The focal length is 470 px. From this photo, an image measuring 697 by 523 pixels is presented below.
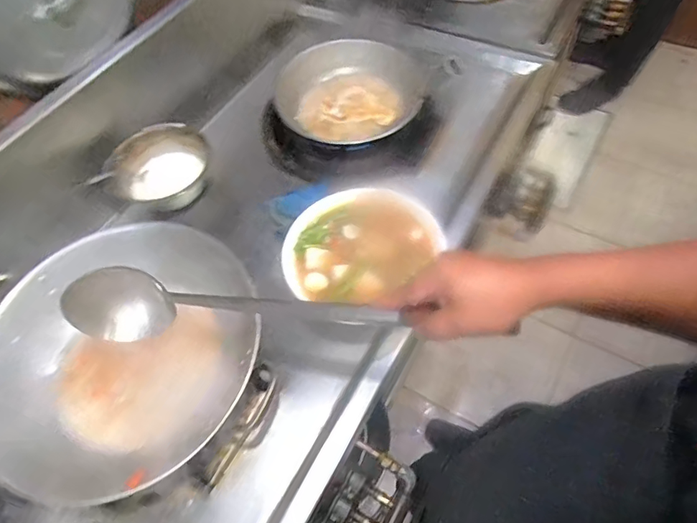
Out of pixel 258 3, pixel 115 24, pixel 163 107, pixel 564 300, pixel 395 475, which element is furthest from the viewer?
pixel 258 3

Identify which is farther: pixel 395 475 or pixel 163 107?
pixel 163 107

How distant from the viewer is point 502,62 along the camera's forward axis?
98.2 centimetres

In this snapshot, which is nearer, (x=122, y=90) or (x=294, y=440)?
(x=294, y=440)

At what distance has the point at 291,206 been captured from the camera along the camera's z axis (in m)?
0.783

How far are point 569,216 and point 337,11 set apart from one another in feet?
3.815

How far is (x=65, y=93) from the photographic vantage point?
772 millimetres

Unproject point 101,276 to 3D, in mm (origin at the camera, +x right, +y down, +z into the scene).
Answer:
(-288, 17, 551)

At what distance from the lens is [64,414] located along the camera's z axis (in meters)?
0.608

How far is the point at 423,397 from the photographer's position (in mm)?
1388

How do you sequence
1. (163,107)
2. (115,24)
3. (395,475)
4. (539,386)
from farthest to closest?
(539,386), (163,107), (115,24), (395,475)

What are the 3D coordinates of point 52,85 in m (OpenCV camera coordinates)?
(-0.466, -0.276, 0.741)

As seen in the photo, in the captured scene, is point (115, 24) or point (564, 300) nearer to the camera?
point (564, 300)

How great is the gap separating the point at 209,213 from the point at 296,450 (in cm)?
45.4

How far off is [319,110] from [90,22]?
1.322 feet

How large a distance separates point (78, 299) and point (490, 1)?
1.137 metres

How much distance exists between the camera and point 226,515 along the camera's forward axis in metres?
0.599

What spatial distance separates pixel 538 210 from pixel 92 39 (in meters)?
0.831

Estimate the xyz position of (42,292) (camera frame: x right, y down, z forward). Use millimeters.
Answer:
(-437, 44, 673)

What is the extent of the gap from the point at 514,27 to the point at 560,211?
2.838 feet

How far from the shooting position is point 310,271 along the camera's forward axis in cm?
66.1

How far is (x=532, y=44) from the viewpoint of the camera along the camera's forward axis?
0.983 m

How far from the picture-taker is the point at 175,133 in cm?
85.0
